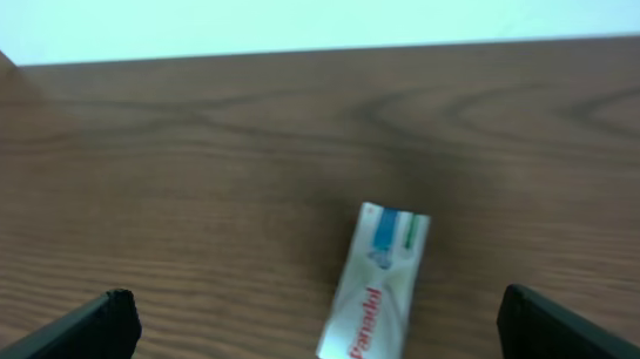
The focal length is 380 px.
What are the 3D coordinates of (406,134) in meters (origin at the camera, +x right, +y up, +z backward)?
(0.084, 0.044, -0.373)

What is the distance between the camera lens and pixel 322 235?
0.332m

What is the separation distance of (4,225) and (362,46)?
0.441 metres

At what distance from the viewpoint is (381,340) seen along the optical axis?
25.3 centimetres

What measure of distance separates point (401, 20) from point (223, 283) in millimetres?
317

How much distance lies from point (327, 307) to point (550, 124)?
26.0 centimetres

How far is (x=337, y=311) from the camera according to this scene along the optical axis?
0.876ft

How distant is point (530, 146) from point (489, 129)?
38 mm

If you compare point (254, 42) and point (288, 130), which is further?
point (254, 42)

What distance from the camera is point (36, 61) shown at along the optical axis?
1.795 ft

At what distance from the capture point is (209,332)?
303 mm

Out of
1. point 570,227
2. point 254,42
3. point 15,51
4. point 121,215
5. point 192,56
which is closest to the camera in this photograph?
point 570,227

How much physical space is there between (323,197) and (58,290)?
0.261 m

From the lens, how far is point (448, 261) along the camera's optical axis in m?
0.304

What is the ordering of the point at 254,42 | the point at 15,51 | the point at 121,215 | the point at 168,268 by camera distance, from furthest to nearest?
the point at 15,51 → the point at 254,42 → the point at 121,215 → the point at 168,268

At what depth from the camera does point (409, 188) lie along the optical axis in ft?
1.125

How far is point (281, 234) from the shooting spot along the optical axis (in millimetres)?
339

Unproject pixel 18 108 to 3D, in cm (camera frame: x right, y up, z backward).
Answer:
(-41.4, 9.7, -50.5)

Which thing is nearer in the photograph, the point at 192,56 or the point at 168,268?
the point at 168,268

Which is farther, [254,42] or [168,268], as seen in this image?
[254,42]

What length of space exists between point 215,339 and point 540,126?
0.339 metres

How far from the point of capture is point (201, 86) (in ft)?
1.518

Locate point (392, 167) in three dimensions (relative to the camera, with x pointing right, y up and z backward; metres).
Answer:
(0.067, 0.012, -0.357)
